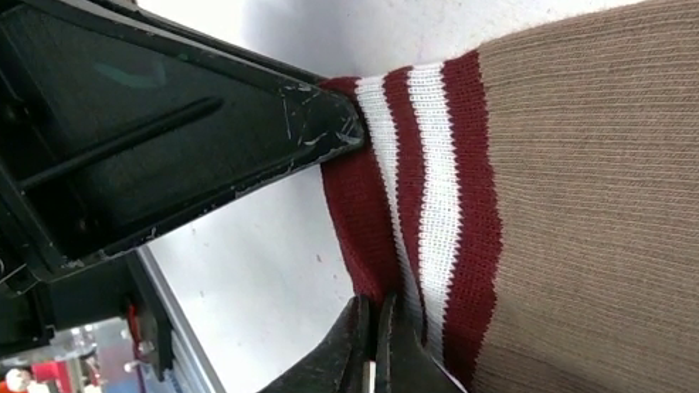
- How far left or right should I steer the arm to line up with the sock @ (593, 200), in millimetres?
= 40 to the right
